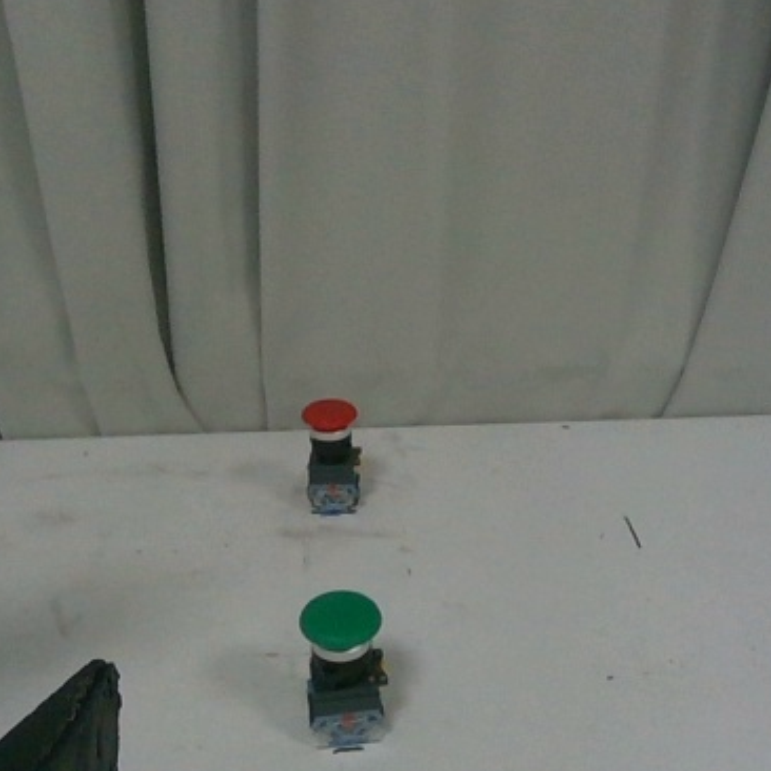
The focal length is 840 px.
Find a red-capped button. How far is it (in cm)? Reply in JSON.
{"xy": [329, 413], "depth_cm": 57.3}
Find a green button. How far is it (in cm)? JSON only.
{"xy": [340, 622], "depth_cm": 38.5}
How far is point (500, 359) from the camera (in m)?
0.666
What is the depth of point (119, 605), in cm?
52.1
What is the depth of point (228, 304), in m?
0.628
